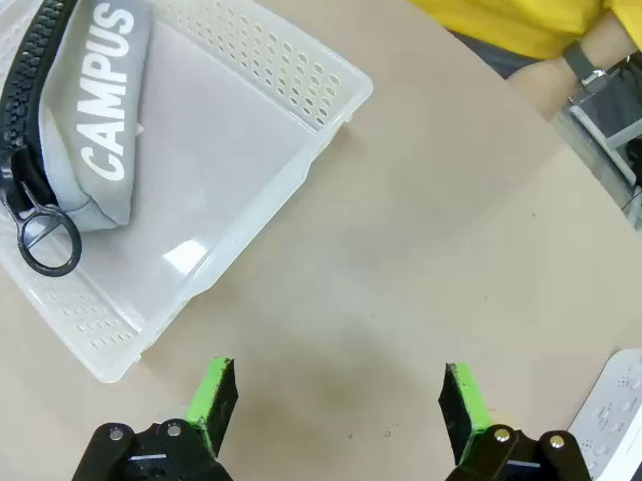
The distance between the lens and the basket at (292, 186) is 20.6 centimetres.
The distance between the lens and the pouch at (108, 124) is 23.2 centimetres.
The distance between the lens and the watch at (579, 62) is 34.0 centimetres.
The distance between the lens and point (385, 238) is 27.2 centimetres.
